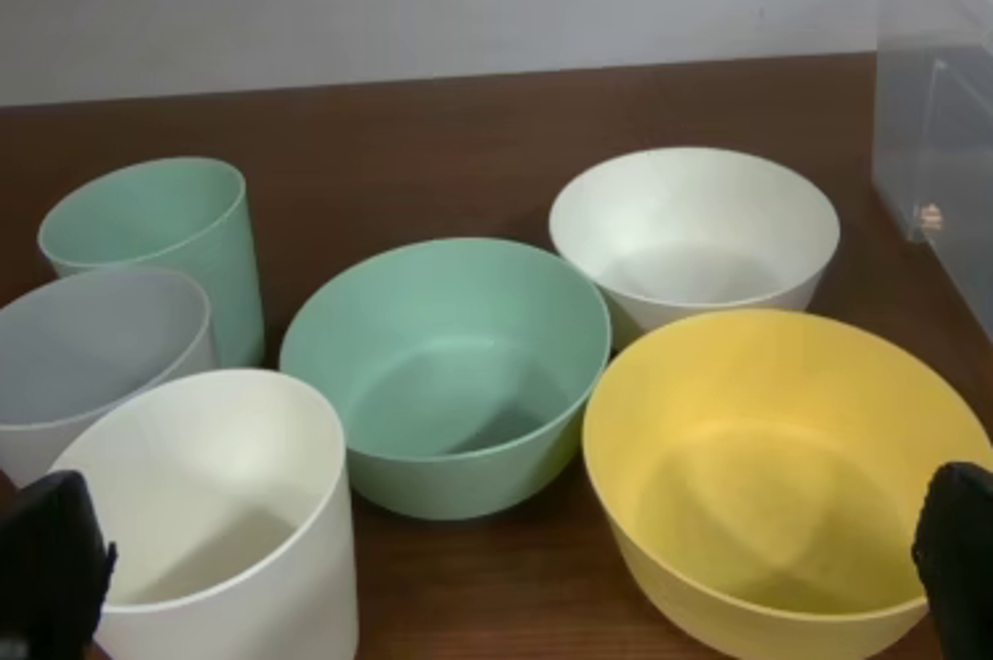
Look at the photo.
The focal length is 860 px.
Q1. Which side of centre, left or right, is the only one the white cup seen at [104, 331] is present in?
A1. Left

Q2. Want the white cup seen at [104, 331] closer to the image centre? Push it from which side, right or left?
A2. Left

